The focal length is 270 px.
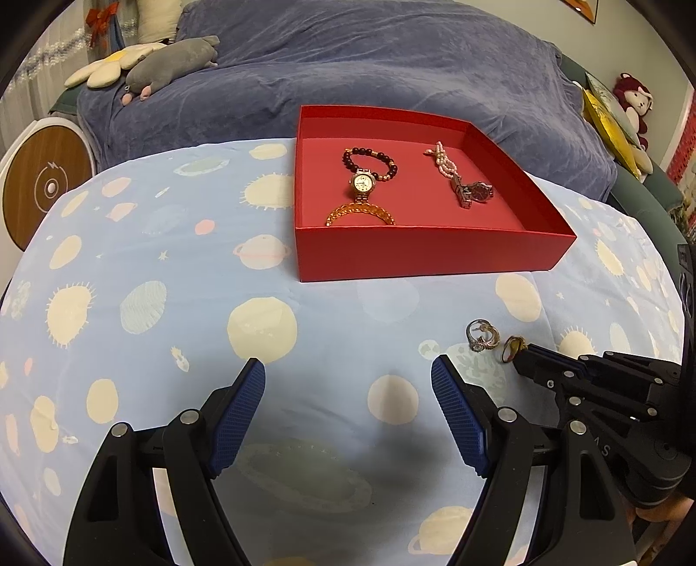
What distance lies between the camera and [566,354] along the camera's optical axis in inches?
6.50

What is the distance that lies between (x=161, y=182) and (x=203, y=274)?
0.603 ft

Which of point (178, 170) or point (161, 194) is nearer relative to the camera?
point (161, 194)

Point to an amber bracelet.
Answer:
(361,213)

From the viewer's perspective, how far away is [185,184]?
24.5 cm

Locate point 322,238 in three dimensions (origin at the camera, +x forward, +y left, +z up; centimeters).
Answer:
(15.0, 1.5, 3.0)

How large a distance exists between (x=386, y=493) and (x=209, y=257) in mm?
200

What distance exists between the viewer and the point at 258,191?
0.238m

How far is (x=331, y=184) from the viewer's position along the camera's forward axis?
0.252 m

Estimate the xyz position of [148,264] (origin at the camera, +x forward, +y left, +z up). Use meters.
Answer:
(0.181, 0.170, 0.024)

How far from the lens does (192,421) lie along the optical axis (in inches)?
2.64

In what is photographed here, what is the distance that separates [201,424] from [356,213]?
202 mm

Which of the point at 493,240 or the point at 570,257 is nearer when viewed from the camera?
the point at 493,240

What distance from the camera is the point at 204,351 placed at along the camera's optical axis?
0.148 metres

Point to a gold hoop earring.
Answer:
(509, 348)

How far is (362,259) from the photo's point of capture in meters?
0.169

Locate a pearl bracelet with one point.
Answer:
(444, 159)

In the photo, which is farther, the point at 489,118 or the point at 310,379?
the point at 489,118

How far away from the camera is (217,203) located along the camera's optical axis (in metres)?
0.226

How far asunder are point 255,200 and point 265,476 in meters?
0.221

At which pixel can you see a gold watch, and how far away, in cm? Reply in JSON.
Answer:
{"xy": [363, 183], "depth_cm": 22.8}

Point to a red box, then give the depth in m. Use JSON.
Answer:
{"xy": [431, 257], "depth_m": 0.177}
